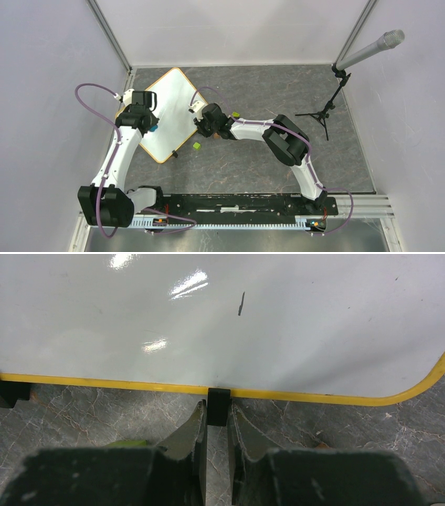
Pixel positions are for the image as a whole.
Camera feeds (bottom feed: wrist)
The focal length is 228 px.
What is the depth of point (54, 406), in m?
0.18
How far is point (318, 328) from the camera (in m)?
0.14
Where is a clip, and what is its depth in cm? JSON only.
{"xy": [218, 398], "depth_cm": 13.9}
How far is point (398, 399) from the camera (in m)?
0.15
